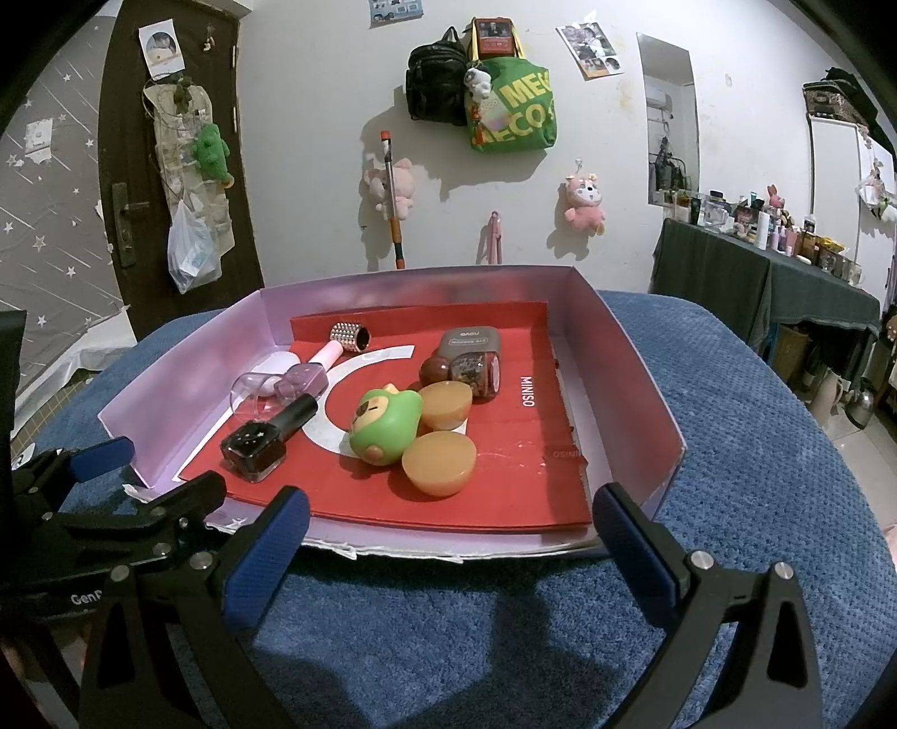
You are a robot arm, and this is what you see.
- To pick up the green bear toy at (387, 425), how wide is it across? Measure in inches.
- Close to 1.4 inches.
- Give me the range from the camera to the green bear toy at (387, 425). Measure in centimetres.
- Depth: 17.3 centimetres.
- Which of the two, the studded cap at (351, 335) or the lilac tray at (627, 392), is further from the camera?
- The studded cap, I'd say.
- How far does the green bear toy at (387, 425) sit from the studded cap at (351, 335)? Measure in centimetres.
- About 14.7 centimetres apart.
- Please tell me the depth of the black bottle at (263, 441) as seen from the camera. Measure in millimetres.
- I'd say 181 millimetres.
